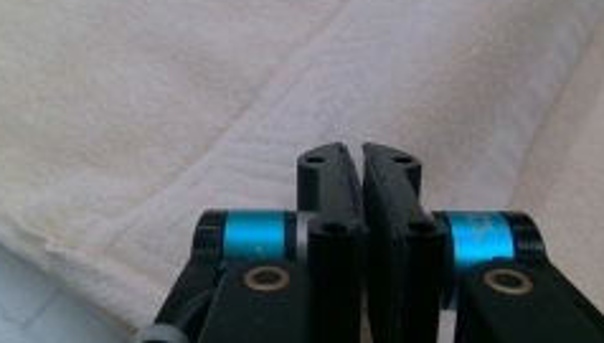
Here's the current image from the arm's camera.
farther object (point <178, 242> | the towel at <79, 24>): the towel at <79, 24>
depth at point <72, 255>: 138 millimeters
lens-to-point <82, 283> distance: 130 millimeters
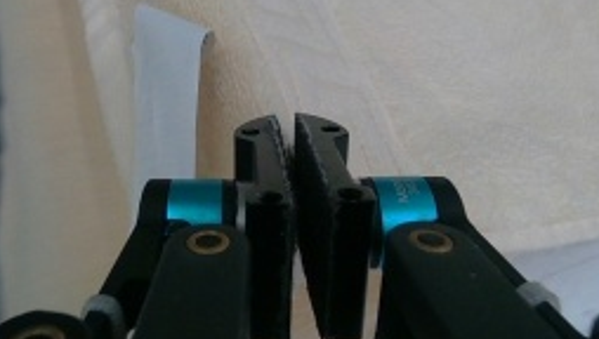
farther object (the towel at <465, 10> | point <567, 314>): the towel at <465, 10>
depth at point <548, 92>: 229 millimeters
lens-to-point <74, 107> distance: 209 millimeters
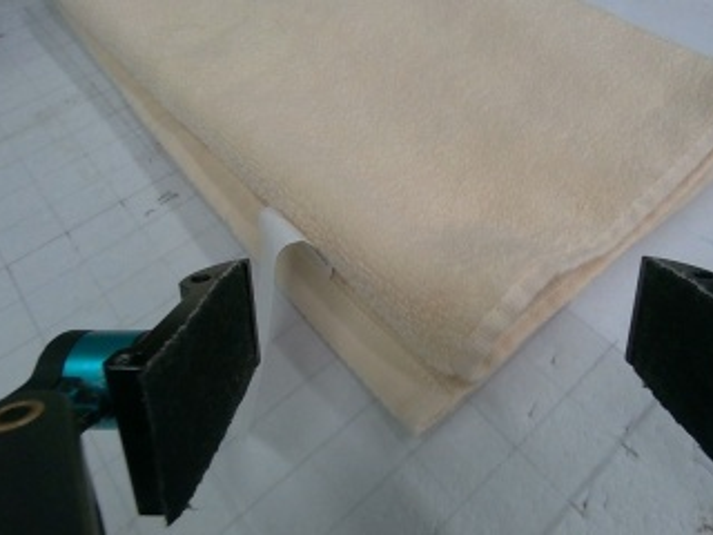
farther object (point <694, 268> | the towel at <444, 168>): the towel at <444, 168>
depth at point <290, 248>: 174 millimeters
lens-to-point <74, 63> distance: 270 millimeters
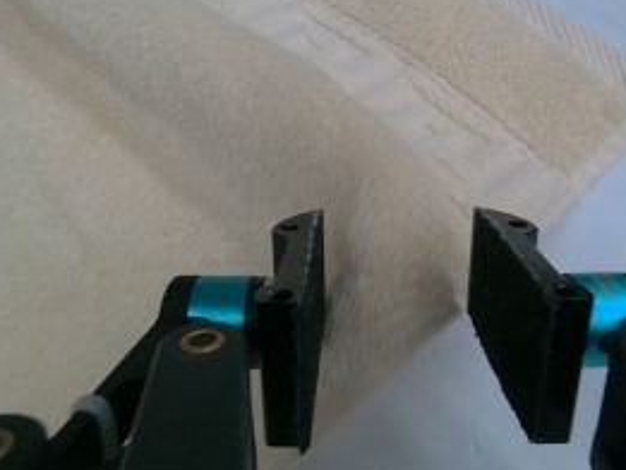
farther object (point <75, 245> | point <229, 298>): point <75, 245>
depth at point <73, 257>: 149 millimeters
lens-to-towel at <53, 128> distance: 166 millimeters
